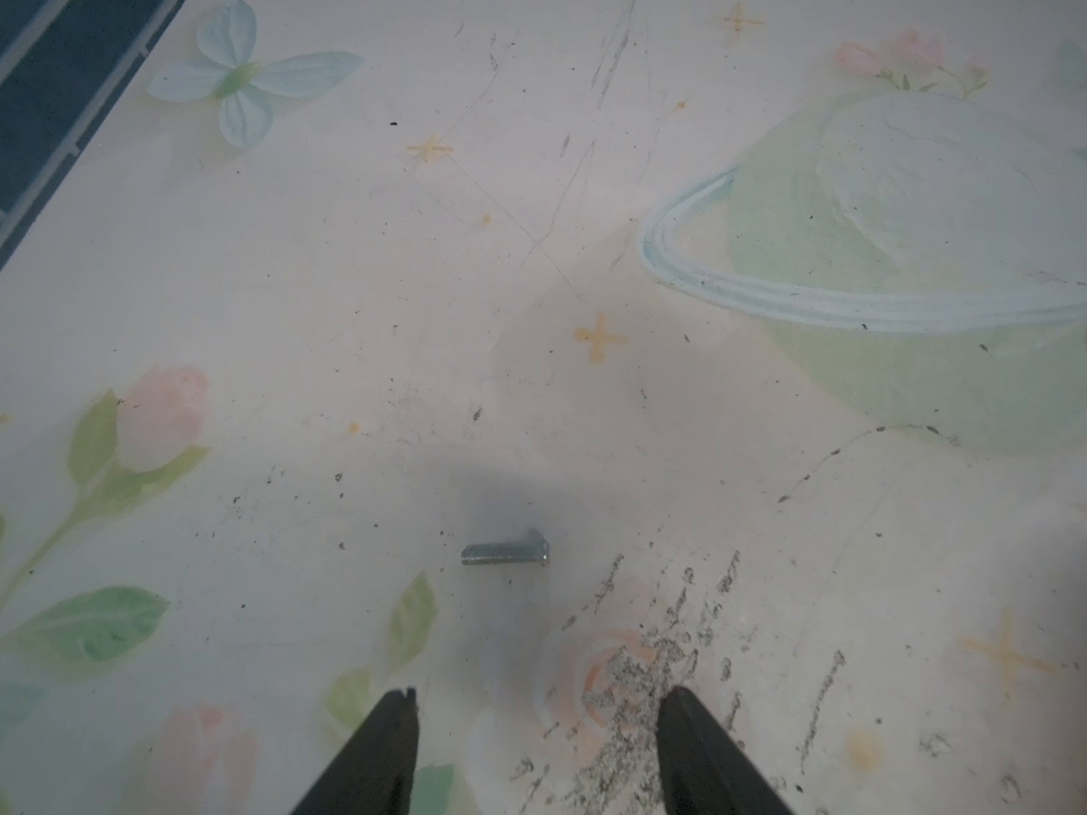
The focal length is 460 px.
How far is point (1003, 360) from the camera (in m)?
0.20
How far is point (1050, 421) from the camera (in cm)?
18.8
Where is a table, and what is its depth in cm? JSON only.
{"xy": [321, 318], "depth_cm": 20.8}
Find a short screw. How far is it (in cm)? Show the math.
Position in the image: (505, 554)
Endpoints: (465, 547), (549, 546)
Apparent size = √((549 - 465)² + (547 - 546)²) = 84 px
Real size ≈ 3.2 cm
Distance from the camera = focal length · real size / apparent size = 460 · 3.2 / 84 = 17.5 cm
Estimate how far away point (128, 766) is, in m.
0.15
